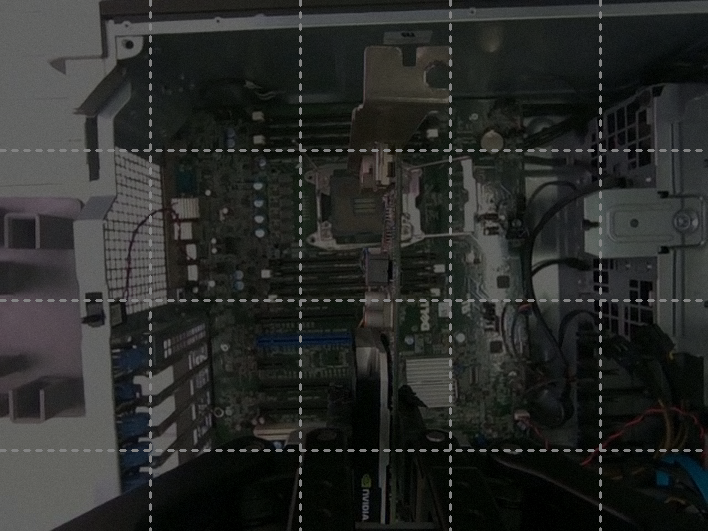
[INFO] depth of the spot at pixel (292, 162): 38 cm
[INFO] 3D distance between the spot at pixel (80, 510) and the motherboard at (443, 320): 39 cm
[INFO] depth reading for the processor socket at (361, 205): 38 cm
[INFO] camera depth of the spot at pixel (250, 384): 39 cm
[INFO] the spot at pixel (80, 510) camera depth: 42 cm
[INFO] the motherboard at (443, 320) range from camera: 39 cm
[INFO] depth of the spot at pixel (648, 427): 31 cm
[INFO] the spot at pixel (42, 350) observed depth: 41 cm
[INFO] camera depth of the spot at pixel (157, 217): 34 cm
